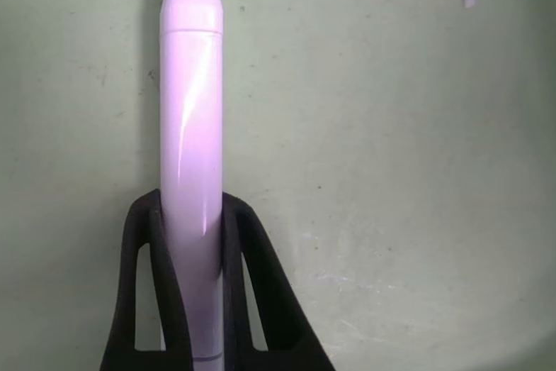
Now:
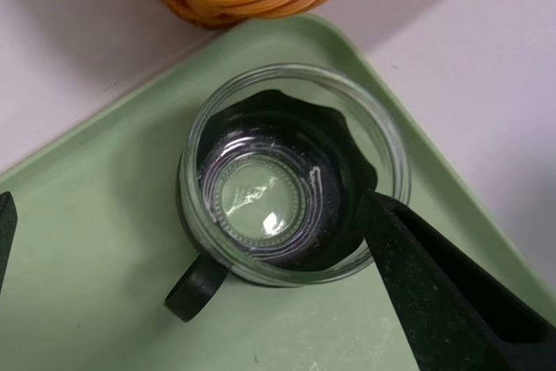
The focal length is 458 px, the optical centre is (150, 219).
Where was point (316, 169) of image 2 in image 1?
out of view
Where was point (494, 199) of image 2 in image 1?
out of view
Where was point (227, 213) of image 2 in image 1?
out of view
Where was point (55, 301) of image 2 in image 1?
out of view
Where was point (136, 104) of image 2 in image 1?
out of view
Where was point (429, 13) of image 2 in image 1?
out of view
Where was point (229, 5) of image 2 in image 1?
out of view
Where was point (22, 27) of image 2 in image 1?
out of view
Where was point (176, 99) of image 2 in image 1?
out of view
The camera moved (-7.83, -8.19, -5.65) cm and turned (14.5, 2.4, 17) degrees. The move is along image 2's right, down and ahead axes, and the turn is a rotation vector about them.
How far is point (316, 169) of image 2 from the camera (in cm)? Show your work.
In image 1: out of view, so can't triangulate
Depth by eye ≈ 18.8 cm
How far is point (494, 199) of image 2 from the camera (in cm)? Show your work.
In image 1: out of view, so can't triangulate
Depth by eye ≈ 20.9 cm
